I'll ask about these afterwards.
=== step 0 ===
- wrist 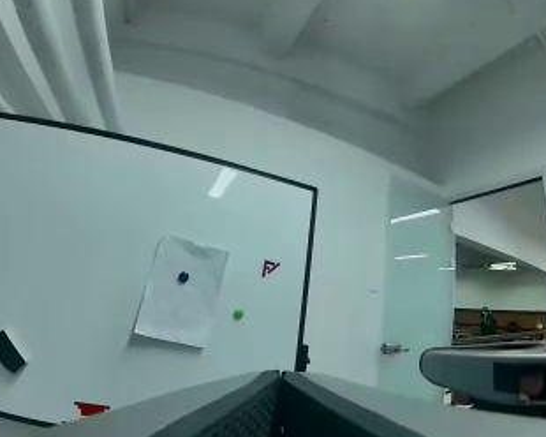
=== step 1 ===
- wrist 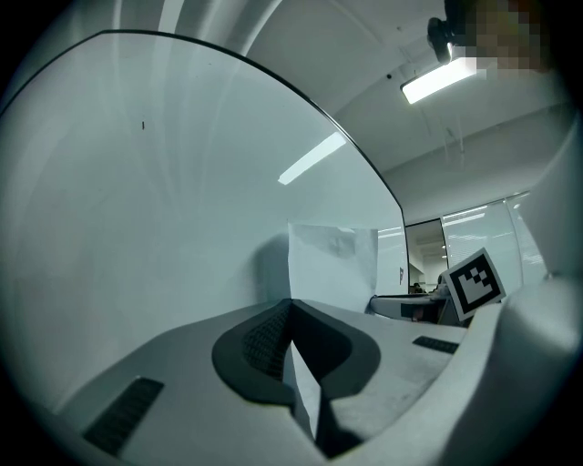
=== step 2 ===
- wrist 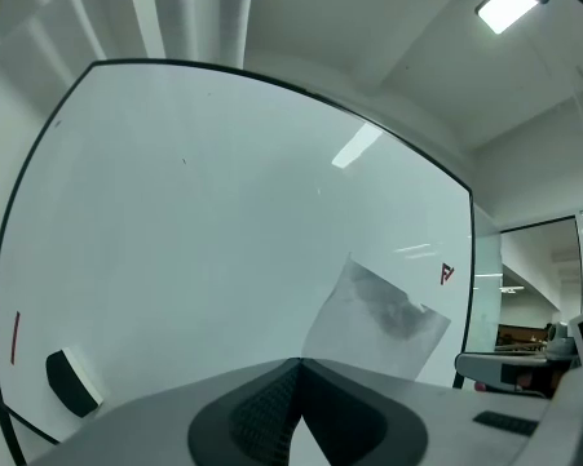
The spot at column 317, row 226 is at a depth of 0.34 m.
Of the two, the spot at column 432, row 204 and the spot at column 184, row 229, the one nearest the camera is the spot at column 184, row 229.
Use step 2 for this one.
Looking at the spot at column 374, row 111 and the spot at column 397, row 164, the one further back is the spot at column 374, row 111.
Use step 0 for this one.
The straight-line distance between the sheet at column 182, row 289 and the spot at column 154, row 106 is 1.30 m.
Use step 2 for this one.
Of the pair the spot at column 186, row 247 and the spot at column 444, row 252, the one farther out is the spot at column 444, row 252.
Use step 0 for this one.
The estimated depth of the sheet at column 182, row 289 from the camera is 0.74 m.
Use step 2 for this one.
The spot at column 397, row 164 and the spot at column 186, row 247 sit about 0.48 m from each other.
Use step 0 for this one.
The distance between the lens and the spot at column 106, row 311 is 0.64 m.
